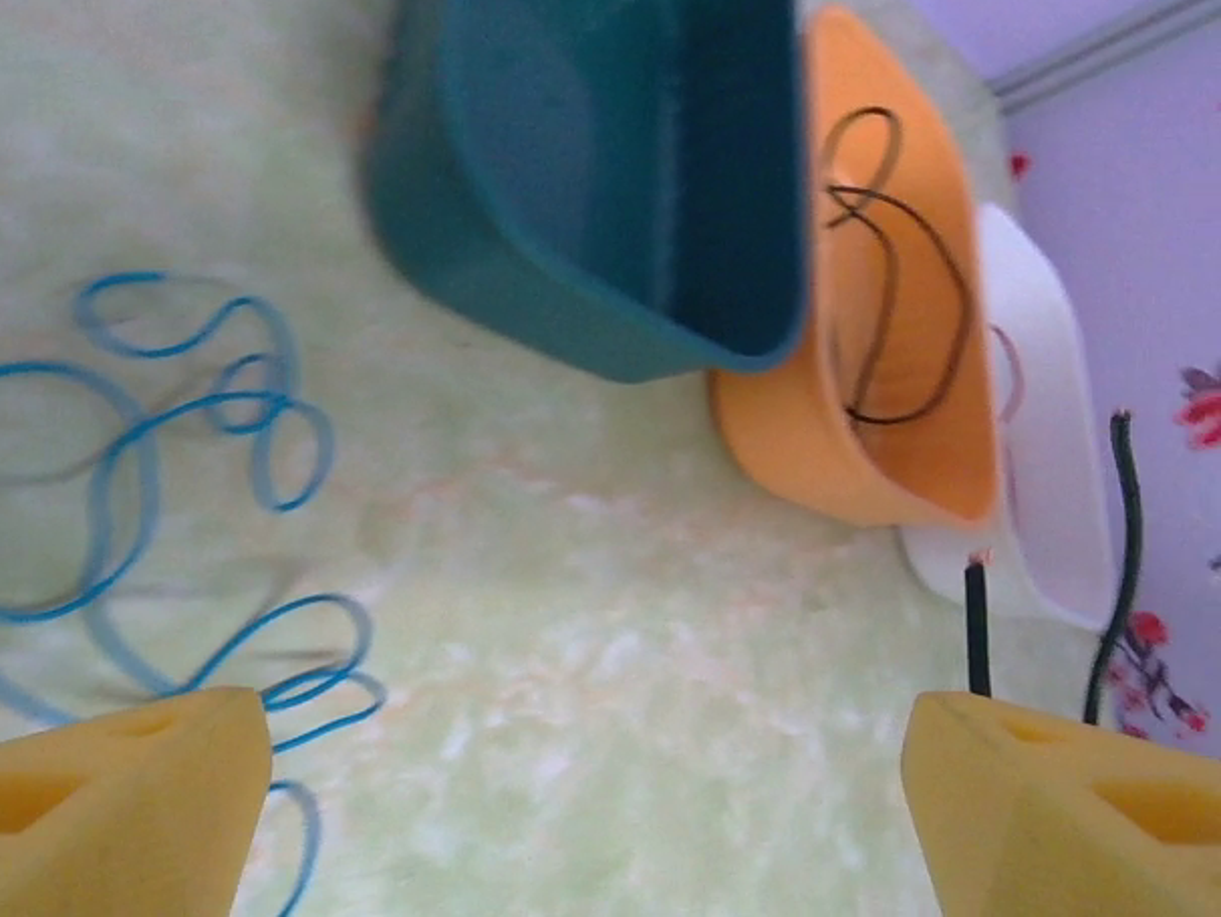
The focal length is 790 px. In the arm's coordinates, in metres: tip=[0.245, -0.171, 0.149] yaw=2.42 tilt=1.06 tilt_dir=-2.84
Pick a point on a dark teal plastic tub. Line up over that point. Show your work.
Dark teal plastic tub: pixel (587, 162)
Spot straight below the gripper: (204, 686)
Error right in the picture ≈ 0.114 m
Error up in the picture ≈ 0.205 m
Picture right, in the arm's axes = (cos(yaw), sin(yaw)) = (cos(2.42), sin(2.42)) = (-0.751, 0.661)
Picture up, in the arm's axes = (-sin(yaw), cos(yaw)) = (-0.661, -0.751)
Move = error right × picture right + error up × picture up = 0.114 × (-0.751, 0.661) + 0.205 × (-0.661, -0.751) = (-0.221, -0.079) m
Target = tip + move = (0.245, -0.171) + (-0.221, -0.079) = (0.024, -0.250) m
Distance to move = √((-0.221)² + (-0.079)²) = 0.235 m
Lined up before moving (within 0.02 m)? 0.235 ≥ 0.02, so no
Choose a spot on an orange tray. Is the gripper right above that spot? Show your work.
Orange tray: pixel (927, 468)
Spot straight below the gripper: (204, 686)
Error right in the picture ≈ 0.331 m
Error up in the picture ≈ 0.116 m
Picture right, in the arm's axes = (cos(yaw), sin(yaw)) = (cos(2.42), sin(2.42)) = (-0.751, 0.661)
Picture up, in the arm's axes = (-sin(yaw), cos(yaw)) = (-0.661, -0.751)
Move = error right × picture right + error up × picture up = 0.331 × (-0.751, 0.661) + 0.116 × (-0.661, -0.751) = (-0.325, 0.132) m
Target = tip + move = (0.245, -0.171) + (-0.325, 0.132) = (-0.080, -0.039) m
Distance to move = √((-0.325)² + 0.132²) = 0.351 m
Lined up (within 0.02 m)? 0.351 ≥ 0.02, so no
